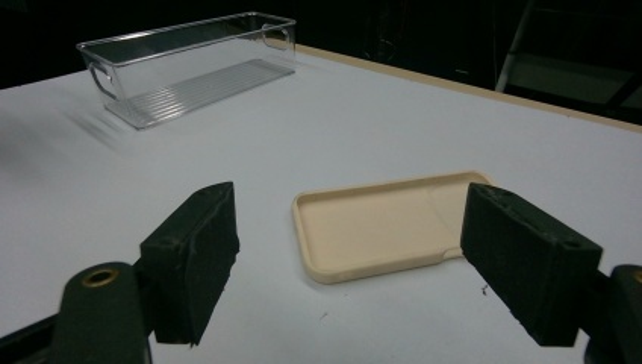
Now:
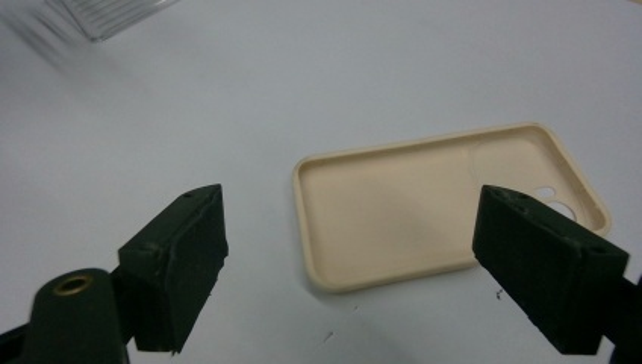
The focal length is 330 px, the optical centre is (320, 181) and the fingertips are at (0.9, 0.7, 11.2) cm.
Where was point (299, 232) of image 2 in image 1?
[298, 242]
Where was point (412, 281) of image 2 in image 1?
[392, 275]
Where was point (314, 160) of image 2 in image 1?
[308, 194]
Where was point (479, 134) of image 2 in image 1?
[433, 179]
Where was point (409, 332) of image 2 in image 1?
[393, 312]
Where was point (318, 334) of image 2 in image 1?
[315, 315]
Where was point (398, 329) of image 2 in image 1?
[383, 310]
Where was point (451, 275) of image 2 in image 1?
[425, 271]
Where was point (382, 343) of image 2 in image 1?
[370, 320]
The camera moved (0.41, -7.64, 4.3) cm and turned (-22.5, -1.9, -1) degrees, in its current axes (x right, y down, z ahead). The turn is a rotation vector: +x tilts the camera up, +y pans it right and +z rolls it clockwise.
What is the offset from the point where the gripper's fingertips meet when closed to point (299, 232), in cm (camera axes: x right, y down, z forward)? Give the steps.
In image 1: (298, 242)
Lens distortion: small
With the camera's turn undone = (298, 242) rotated by (22.5, 1.9, 1) degrees = (309, 110)
Shift in y = 110 − 232 = -122 px
Pixels from centre = 110 − 181 = -71 px
Depth = (focal length × move down − pixels from centre × move ahead) ÷ shift = (330 × (-7.64) − (-71) × 4.3) ÷ (-122) = (-2521.2 − (-305.3)) ÷ (-122) = -2215.9 ÷ (-122) = 18.2 cm
Right of the camera = (x − centre x) × depth ÷ focal length = (299 − 320) × 18.2 ÷ 330 = -1.2 cm
Down from the camera = (y − centre y) × depth ÷ focal length = (232 − 181) × 18.2 ÷ 330 = 2.8 cm
From the fingertips = (right, down, depth) − fingertips = (-1.2, 2.8, 18.2) − (0.9, 0.7, 11.2) = (-2.1, 2.1, 7.0) cm
Between the fingers? no
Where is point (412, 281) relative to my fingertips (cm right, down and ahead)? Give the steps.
In image 1: (392, 275)
Lens distortion: small
With the camera's turn undone = (392, 275) rotated by (22.5, 1.9, 1) degrees = (401, 144)
Shift in y = 144 − 281 = -137 px
Pixels from centre = 144 − 181 = -37 px
Depth = (focal length × move down − pixels from centre × move ahead) ÷ shift = (330 × (-7.64) − (-37) × 4.3) ÷ (-137) = (-2521.2 − (-159.1)) ÷ (-137) = -2362.1 ÷ (-137) = 17.2 cm
Right of the camera = (x − centre x) × depth ÷ focal length = (412 − 320) × 17.2 ÷ 330 = 4.8 cm
Down from the camera = (y − centre y) × depth ÷ focal length = (281 − 181) × 17.2 ÷ 330 = 5.2 cm
From the fingertips = (right, down, depth) − fingertips = (4.8, 5.2, 17.2) − (0.9, 0.7, 11.2) = (3.9, 4.5, 6.0) cm
Between the fingers? no
